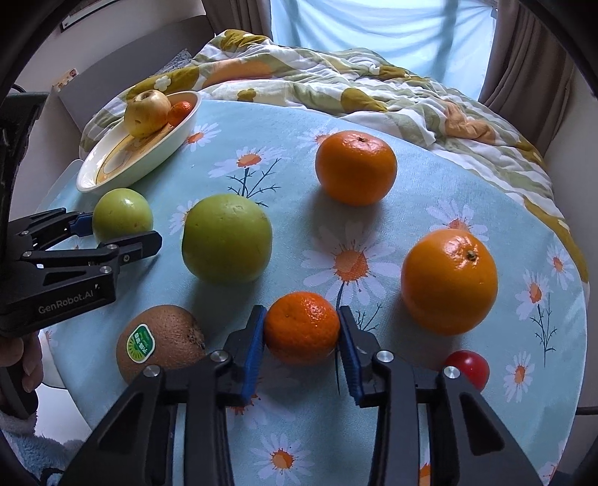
Less than 210 millimetres from the camera: is that where pixel [175, 311] is? (Y/N)
Answer: Y
Tell me which of pixel [164, 333] and pixel [384, 138] sits nearer to the lens.
Answer: pixel [164, 333]
Give me the depth of pixel [246, 255]. In millimeters, please. Leave out the unit.
Answer: 110
Give the depth of pixel [289, 278] relative to the camera. In millimeters, please. Leave out the unit.
Answer: 141
What's the distance to pixel [398, 415] from the camera position? In millimeters, please. Leave out the unit.
Answer: 50
Determine the distance from pixel [175, 311] to pixel [246, 255]. In millimeters, please. Leave out the unit.
Answer: 51
What depth does the camera see pixel [207, 153] at? In millimeters, please. Leave out the unit.
Answer: 208
